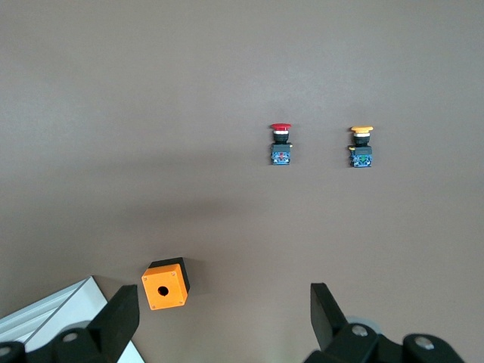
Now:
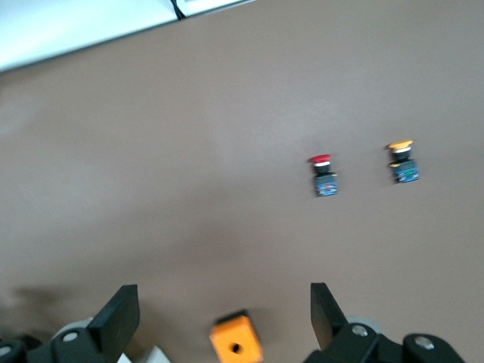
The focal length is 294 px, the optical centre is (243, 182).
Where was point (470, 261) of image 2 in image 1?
[400, 253]
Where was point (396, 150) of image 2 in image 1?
[357, 134]
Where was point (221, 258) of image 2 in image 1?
[166, 205]
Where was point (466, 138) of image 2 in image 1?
[427, 137]
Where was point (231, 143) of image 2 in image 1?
[195, 92]
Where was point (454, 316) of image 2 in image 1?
[373, 299]
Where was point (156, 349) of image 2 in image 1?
[89, 279]
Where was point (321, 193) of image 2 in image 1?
[274, 162]
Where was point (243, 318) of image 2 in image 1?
[176, 265]
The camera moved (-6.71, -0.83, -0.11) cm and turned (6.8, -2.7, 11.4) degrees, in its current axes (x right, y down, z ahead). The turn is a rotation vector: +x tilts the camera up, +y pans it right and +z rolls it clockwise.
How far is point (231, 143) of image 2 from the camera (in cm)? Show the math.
Match in image 1: (195, 92)
Lens distortion: small
With the camera's turn undone = (195, 92) rotated by (-6.8, 2.7, -11.4) degrees = (197, 139)
Parallax in x = 197 − 231 = -34 px
Pixels from centre = 197 − 243 = -46 px
Depth = (focal length × move right − pixels from centre × move ahead) / parallax = (294 × (-6.71) − (-46) × (-0.11)) / (-34) = (-1972.74 − 5.06) / (-34) = -1977.8 / (-34) = 58.2 cm
